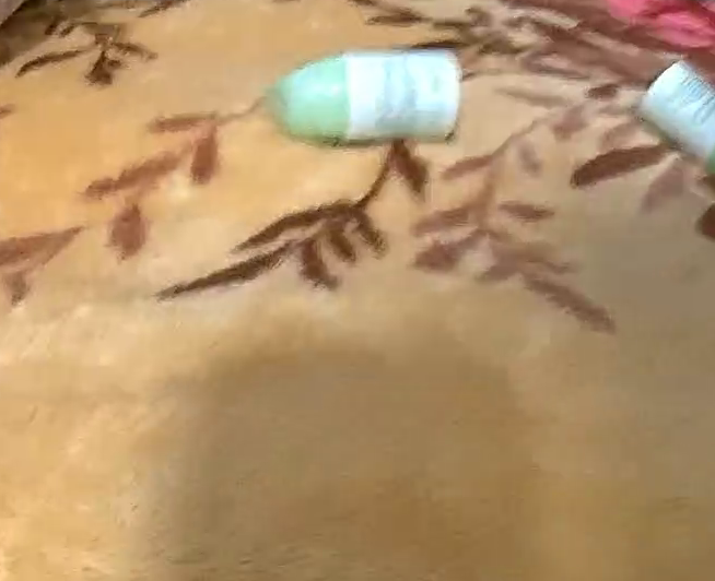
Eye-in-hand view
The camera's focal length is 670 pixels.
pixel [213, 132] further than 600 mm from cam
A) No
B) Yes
A
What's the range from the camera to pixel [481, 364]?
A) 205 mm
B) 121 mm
A
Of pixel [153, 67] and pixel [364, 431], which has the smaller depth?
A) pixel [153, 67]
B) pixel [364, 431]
B
